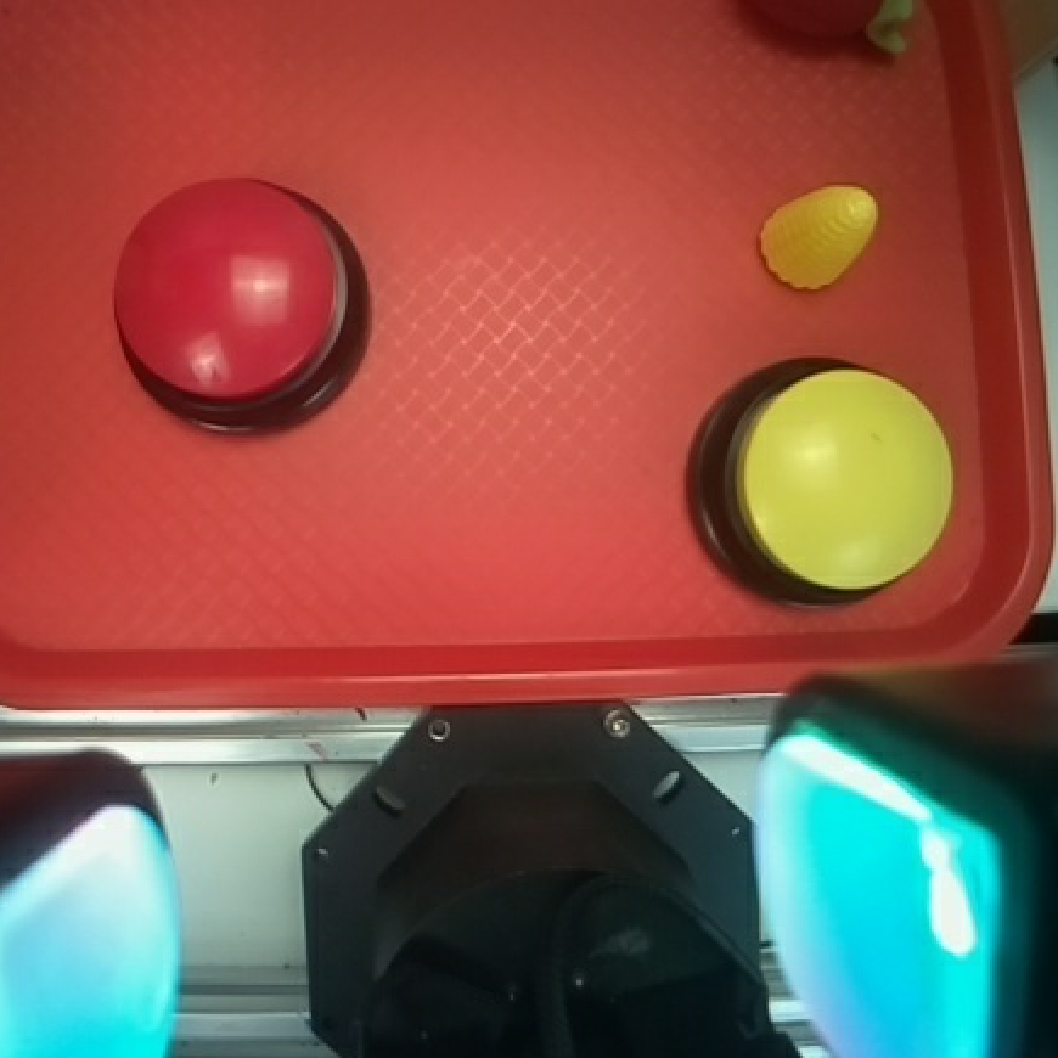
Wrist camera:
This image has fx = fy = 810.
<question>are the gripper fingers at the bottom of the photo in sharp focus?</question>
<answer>no, they look blurry and have a bright cyan glare on them.</answer>
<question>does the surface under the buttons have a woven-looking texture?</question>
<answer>yes, there's a crisscross woven pattern on it.</answer>
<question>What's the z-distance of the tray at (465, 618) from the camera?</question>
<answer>27.9 cm</answer>
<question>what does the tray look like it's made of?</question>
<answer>it looks like it's made of plastic.</answer>
